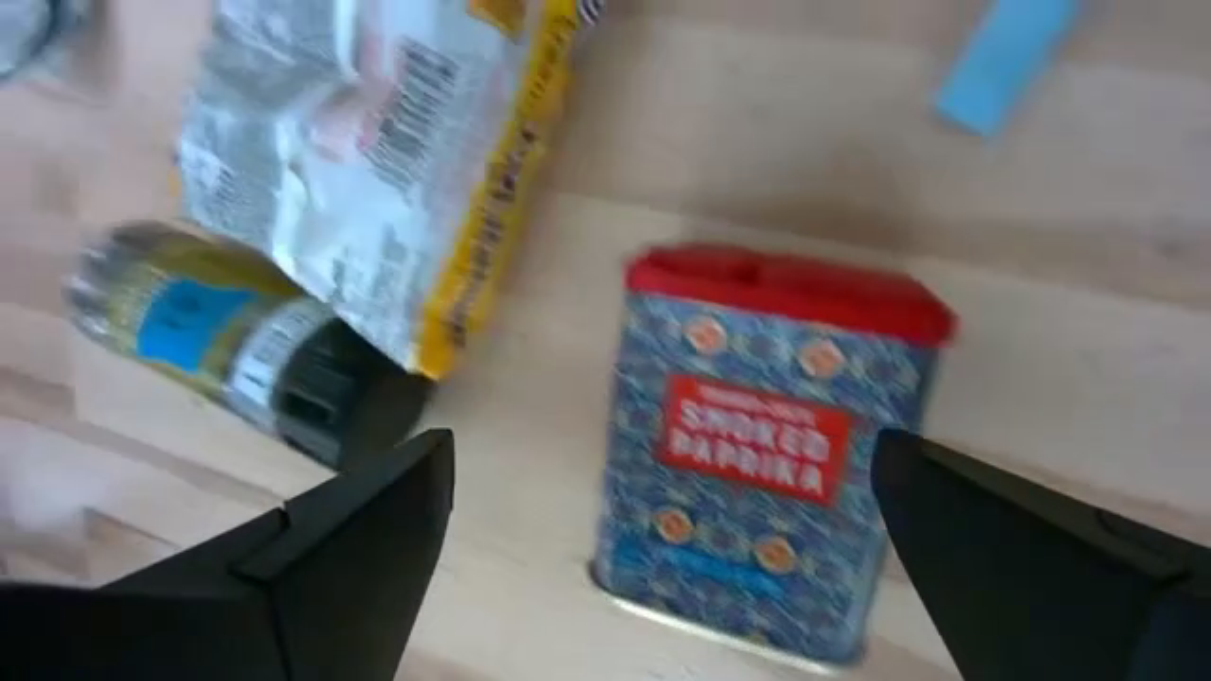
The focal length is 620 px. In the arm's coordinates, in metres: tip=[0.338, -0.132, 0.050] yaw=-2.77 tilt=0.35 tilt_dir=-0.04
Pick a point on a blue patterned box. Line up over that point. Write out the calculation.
Blue patterned box: at (780, 349)
Spot straight below the gripper: (691, 417)
Gap right in the image ≈ 0.018 m
Gap up in the image ≈ 0.016 m
Image right, in the arm's axes = (cos(yaw), sin(yaw)) = (cos(-2.77), sin(-2.77)) = (-0.932, -0.363)
Image up, in the arm's axes = (-sin(yaw), cos(yaw)) = (0.363, -0.932)
Move = gap right × image right + gap up × image up = 0.018 × (-0.932, -0.363) + 0.016 × (0.363, -0.932) = (-0.011, -0.021) m
New position = tip + move = (0.338, -0.132) + (-0.011, -0.021) = (0.327, -0.153) m
Length of the move = √((-0.011)² + (-0.021)²) = 0.024 m
Lined up before moving (within 0.02 m)? 0.024 ≥ 0.02, so no
